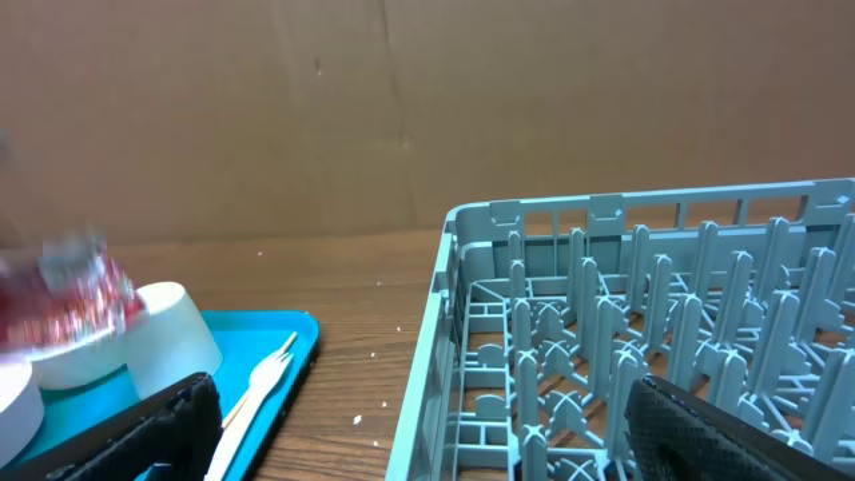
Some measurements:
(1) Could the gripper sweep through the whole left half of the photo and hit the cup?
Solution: yes
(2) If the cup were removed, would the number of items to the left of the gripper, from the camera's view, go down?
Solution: yes
